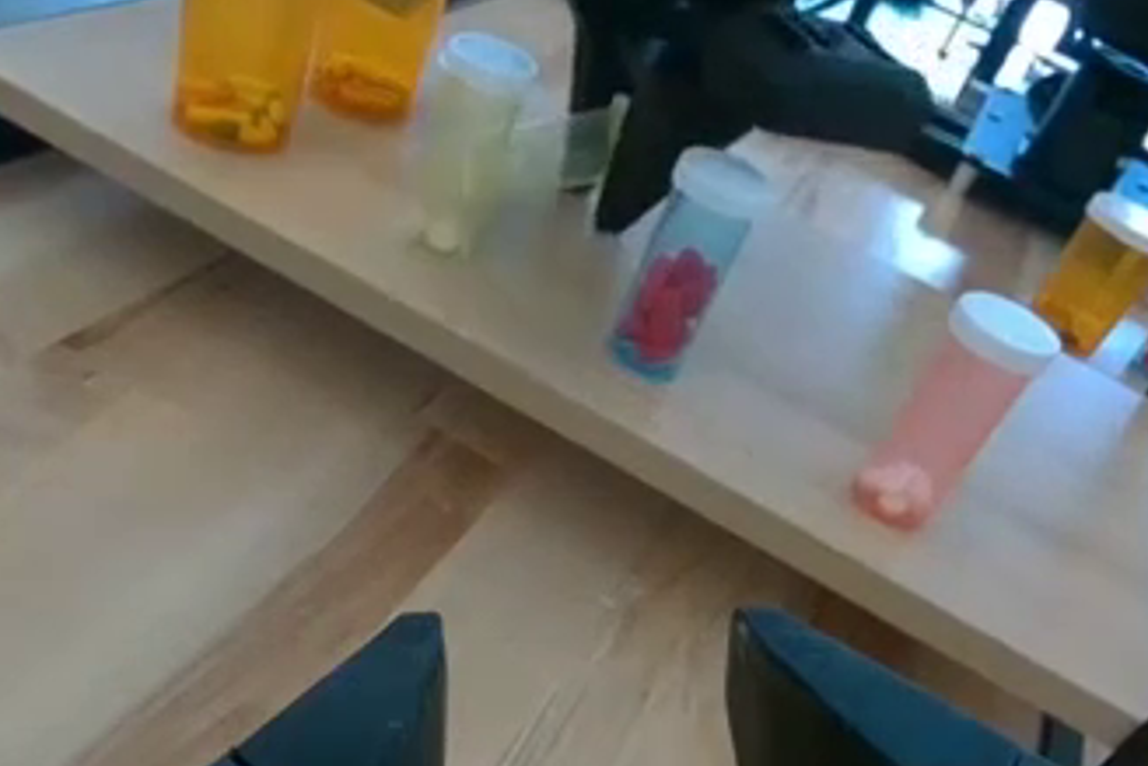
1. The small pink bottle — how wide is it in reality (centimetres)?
2.2 cm.
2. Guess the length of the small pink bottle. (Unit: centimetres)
6.5 cm.
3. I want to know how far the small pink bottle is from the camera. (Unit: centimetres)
26.9 cm.
